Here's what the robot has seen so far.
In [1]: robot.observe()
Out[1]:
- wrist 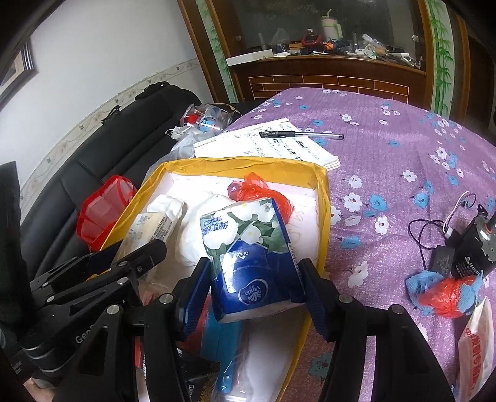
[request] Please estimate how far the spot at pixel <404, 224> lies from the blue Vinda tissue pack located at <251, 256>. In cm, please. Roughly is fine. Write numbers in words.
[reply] seventeen centimetres
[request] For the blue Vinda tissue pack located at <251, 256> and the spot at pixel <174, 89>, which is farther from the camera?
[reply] the spot at pixel <174, 89>
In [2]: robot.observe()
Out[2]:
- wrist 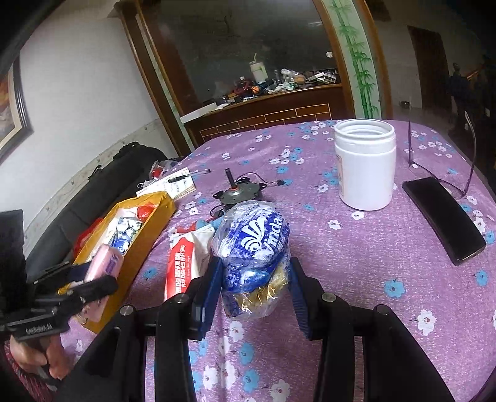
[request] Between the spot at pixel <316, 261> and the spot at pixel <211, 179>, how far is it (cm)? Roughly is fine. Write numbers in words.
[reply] thirty-three centimetres
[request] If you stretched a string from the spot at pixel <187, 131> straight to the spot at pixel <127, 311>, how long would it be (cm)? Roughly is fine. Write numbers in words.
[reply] one hundred sixty-four centimetres
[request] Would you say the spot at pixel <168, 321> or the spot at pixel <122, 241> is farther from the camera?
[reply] the spot at pixel <122, 241>
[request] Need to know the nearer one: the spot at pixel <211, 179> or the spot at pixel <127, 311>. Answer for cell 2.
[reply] the spot at pixel <127, 311>
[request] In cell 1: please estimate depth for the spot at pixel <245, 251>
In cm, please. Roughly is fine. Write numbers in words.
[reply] eleven centimetres
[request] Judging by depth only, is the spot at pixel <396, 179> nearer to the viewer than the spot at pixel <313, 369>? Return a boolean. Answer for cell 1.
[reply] false
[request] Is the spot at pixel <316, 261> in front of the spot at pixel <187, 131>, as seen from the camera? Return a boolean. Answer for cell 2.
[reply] true
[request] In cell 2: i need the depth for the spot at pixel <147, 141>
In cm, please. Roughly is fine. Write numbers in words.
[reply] one hundred fifty-four centimetres
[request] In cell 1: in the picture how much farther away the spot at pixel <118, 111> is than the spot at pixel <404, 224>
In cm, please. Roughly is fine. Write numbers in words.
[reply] sixty-six centimetres
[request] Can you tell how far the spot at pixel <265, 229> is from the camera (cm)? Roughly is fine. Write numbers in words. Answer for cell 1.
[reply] twelve centimetres
